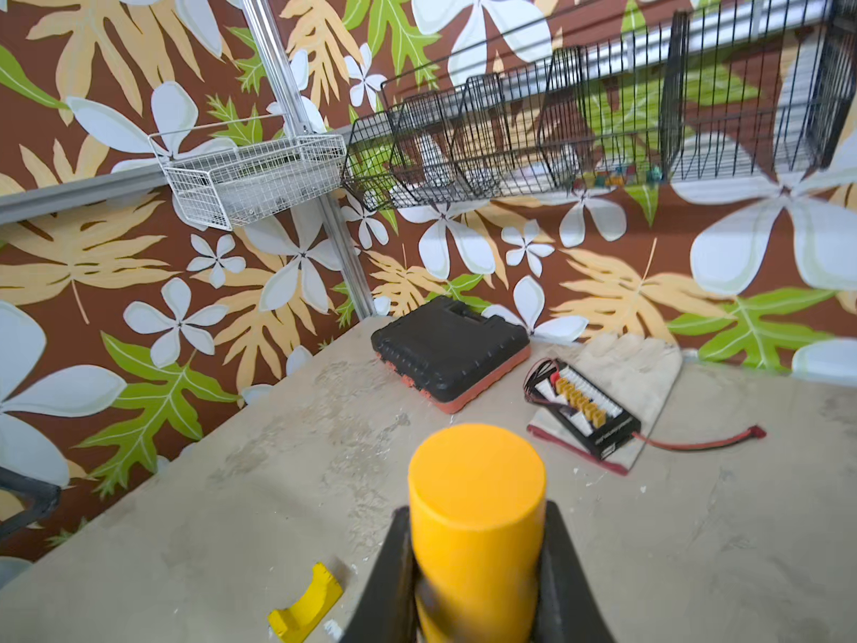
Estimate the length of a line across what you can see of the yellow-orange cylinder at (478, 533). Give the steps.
Real span ≈ 2.6 cm
Endpoints: (411, 533), (543, 533)
Span in pixels = 543 − 411 = 132 px
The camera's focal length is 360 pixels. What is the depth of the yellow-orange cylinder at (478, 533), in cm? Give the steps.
Distance = focal length × real span ÷ span in pixels = 360 × 2.6 ÷ 132 = 7.1 cm
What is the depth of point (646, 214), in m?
0.506
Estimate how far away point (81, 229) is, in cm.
53.9
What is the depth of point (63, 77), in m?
0.504
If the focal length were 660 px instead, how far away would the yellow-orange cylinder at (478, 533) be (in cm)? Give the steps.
Distance = focal length × real span ÷ span in pixels = 660 × 2.6 ÷ 132 = 13.0 cm
